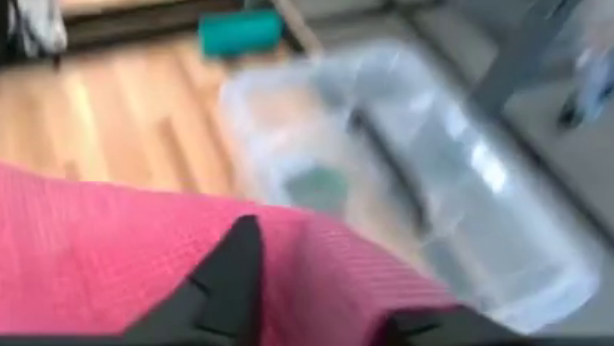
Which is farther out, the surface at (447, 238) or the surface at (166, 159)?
surface at (166, 159)
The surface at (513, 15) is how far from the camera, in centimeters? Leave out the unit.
137.7
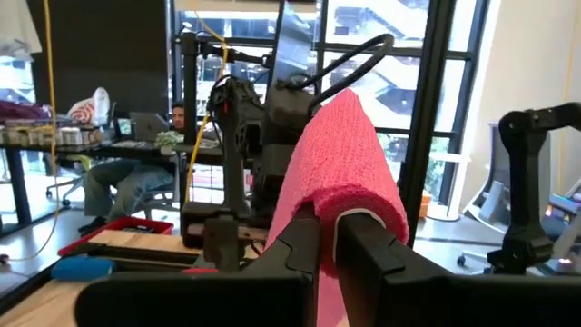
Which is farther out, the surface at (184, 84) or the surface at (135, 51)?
surface at (135, 51)
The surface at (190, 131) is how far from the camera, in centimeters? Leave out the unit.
114.6
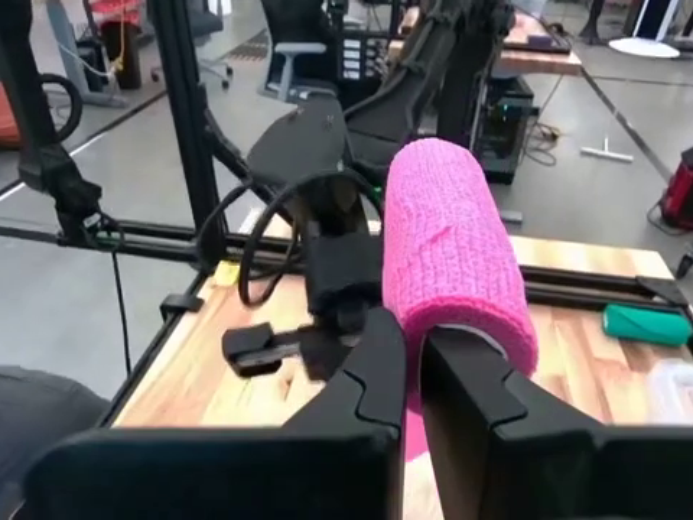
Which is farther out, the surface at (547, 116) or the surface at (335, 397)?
surface at (547, 116)
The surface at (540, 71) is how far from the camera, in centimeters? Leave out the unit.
191.0
